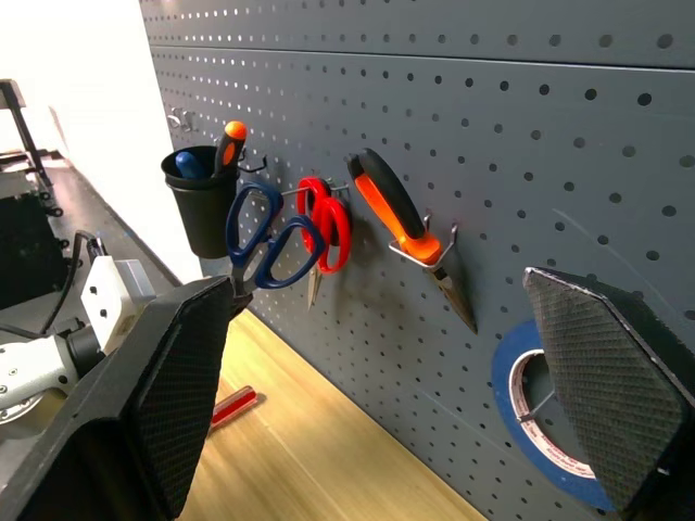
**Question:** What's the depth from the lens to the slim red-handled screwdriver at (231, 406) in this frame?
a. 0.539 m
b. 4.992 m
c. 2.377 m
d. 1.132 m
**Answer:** a

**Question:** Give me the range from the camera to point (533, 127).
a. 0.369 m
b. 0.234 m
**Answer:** b

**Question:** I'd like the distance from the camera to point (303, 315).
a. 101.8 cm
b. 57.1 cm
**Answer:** b

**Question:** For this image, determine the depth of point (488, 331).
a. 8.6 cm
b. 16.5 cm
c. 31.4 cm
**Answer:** c

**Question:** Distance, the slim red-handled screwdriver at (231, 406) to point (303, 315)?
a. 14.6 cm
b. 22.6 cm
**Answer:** a

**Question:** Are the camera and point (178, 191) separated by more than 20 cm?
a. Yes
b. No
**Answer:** a

